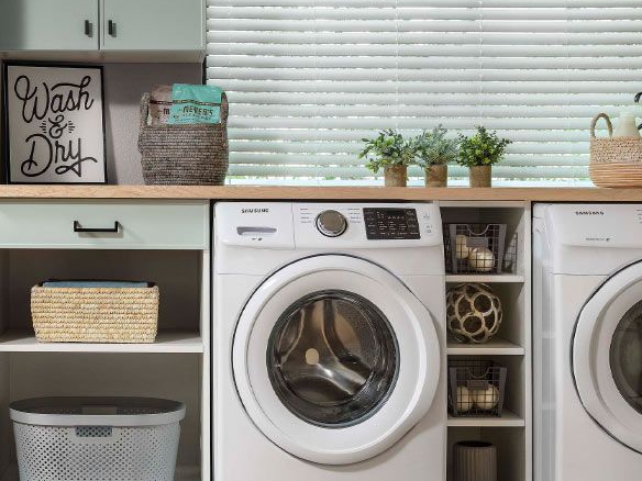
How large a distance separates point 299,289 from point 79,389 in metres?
0.98

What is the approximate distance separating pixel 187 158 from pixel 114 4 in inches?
19.7

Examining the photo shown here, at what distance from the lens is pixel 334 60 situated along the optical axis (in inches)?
117

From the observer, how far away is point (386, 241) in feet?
7.60

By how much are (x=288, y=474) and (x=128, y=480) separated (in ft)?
1.62

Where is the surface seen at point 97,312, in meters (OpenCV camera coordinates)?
(-0.62, 0.20, 2.45)

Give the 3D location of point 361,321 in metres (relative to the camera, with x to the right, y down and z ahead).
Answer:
(0.10, 0.21, 2.34)

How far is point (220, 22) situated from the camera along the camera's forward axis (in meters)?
2.95

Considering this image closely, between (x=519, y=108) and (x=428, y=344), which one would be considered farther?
(x=519, y=108)

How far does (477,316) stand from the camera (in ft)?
8.40

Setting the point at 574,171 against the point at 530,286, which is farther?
the point at 574,171

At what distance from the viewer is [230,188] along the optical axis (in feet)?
7.75

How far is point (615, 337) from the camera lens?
92.9 inches

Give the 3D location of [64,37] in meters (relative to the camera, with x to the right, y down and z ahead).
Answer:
(-0.74, -0.59, 2.55)

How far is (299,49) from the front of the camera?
2968 mm

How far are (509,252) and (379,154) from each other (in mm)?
490

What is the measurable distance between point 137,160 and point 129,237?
53 cm

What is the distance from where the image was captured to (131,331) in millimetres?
2446

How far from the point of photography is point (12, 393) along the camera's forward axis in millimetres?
2792

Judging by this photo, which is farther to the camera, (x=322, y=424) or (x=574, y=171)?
(x=574, y=171)

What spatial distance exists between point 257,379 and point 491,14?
60.4 inches
